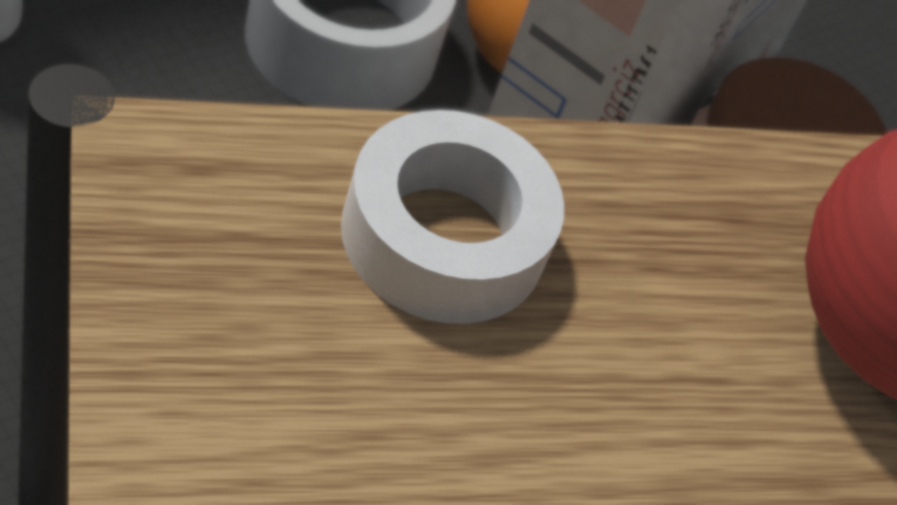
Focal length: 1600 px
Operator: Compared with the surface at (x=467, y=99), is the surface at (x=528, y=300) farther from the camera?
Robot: no
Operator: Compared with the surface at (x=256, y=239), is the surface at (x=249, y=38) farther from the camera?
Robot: yes
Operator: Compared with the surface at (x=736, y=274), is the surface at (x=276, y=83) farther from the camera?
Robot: yes
